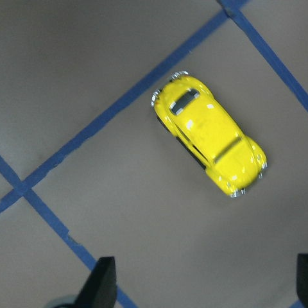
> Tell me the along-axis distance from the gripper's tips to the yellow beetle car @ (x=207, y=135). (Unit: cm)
7.7 centimeters.
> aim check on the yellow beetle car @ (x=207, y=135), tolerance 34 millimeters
Nope.
